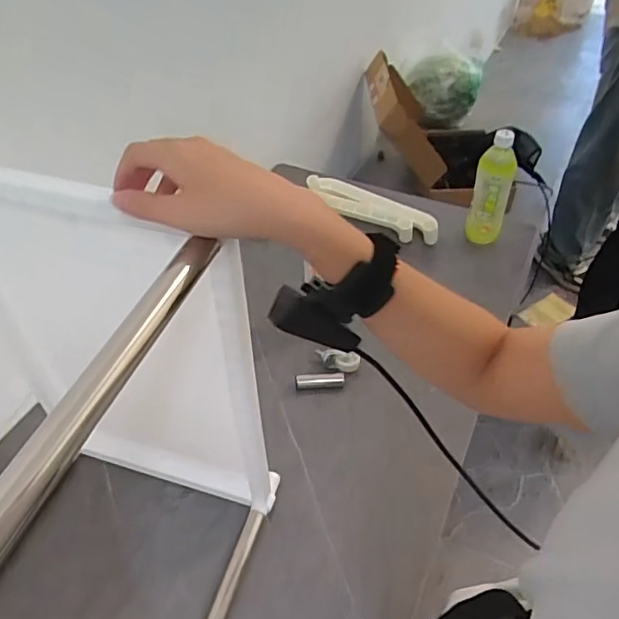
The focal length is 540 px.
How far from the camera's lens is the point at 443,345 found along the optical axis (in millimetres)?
401

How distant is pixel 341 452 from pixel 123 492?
0.954 feet

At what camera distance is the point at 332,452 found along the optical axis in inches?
29.45

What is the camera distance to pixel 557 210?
6.467 ft

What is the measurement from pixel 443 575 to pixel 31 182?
1.897ft

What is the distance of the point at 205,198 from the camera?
343 millimetres

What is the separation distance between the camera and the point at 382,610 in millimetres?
603

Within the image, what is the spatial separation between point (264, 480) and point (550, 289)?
1679mm

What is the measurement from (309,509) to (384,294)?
41.8 cm

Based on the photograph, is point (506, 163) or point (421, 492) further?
point (506, 163)

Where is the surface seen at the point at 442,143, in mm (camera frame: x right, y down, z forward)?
(485, -607, 1987)

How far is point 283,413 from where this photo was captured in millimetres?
783

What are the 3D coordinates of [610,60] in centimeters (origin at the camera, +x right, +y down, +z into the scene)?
(95.5, -78.8, 172.1)

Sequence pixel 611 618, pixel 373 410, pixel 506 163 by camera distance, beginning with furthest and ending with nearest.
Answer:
pixel 506 163, pixel 373 410, pixel 611 618

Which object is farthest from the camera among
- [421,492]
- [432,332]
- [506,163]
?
[506,163]

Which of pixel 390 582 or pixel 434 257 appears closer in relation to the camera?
pixel 390 582

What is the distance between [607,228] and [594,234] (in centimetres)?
9.1

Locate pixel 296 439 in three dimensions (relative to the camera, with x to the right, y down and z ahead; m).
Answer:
(-0.018, 0.182, 0.759)

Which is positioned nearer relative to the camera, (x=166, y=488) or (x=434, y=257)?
(x=166, y=488)

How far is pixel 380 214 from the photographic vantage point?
1.104 metres

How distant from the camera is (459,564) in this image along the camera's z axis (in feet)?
2.038

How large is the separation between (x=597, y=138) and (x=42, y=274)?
1.881 meters

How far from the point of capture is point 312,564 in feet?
2.110
